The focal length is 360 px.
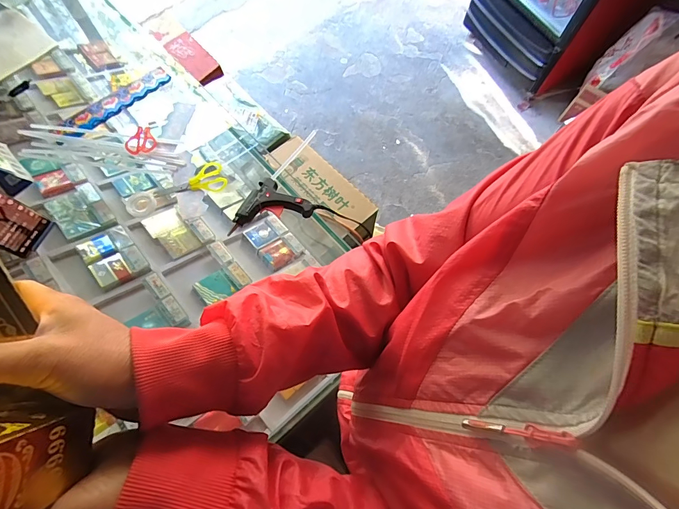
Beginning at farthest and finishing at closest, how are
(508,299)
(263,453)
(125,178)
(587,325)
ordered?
(125,178)
(263,453)
(508,299)
(587,325)

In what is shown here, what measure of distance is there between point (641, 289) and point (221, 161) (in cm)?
88.4

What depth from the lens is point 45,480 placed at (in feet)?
0.61

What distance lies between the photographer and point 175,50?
1.03 metres

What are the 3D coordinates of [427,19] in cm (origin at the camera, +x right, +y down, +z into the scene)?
(45.4, -122.3, 190.7)

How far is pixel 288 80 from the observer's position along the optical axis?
5.664 feet

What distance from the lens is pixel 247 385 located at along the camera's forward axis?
233mm

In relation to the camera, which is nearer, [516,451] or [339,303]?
[516,451]

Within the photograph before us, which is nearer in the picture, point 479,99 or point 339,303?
point 339,303

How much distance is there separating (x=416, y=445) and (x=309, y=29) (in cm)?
214.1

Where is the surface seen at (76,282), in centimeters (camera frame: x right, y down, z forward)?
(-47.1, 4.9, 63.2)

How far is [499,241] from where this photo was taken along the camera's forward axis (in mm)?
215

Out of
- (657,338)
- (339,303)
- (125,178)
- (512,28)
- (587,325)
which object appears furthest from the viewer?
(512,28)

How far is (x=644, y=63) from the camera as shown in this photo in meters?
1.49

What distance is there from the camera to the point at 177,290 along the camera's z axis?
2.218 feet

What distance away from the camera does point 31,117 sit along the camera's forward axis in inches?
31.00

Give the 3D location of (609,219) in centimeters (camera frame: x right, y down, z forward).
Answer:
(13.1, -1.7, 18.0)

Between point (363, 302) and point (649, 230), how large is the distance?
186 millimetres

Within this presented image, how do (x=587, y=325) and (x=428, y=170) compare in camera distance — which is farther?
(x=428, y=170)

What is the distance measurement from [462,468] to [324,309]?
0.422ft

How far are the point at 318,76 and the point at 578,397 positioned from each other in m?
1.85

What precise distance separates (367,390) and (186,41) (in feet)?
3.76

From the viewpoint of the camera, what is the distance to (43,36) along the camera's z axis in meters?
0.71
